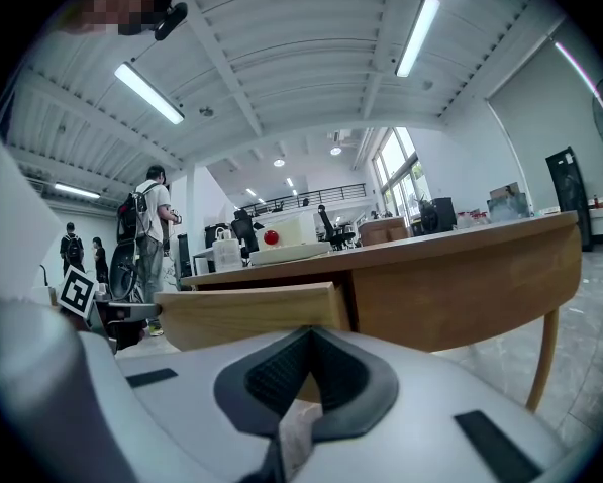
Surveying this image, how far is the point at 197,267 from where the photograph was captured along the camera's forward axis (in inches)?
92.29

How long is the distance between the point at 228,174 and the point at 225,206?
11.276 feet

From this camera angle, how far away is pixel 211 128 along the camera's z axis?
7.179ft

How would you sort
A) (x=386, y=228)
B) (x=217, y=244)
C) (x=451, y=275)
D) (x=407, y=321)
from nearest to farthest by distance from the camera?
(x=451, y=275) < (x=407, y=321) < (x=217, y=244) < (x=386, y=228)

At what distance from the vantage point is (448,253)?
10.2 centimetres

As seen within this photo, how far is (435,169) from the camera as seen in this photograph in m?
2.850

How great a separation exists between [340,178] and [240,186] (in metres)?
4.369

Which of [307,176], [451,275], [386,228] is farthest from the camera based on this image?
[307,176]

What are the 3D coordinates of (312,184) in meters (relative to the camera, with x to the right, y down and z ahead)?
(0.456, -2.431, 6.264)

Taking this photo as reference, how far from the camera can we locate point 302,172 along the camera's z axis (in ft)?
20.656

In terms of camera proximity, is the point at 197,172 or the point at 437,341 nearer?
the point at 437,341

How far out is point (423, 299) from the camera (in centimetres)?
12.4

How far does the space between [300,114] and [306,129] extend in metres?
0.312

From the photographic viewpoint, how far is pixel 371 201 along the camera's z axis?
243.85 inches

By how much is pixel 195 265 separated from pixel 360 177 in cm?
659.9

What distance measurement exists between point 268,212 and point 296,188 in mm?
1720

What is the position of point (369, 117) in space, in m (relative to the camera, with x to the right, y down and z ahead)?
(1.220, -2.332, 2.257)

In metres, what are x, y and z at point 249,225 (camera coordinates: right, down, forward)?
(-0.912, -0.280, 2.634)

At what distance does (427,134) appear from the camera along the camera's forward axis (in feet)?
8.907

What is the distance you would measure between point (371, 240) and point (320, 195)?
16.404 feet

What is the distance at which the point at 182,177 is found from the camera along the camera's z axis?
9.497ft

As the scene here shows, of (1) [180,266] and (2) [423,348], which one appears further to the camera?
(1) [180,266]

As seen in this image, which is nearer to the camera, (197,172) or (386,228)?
(386,228)
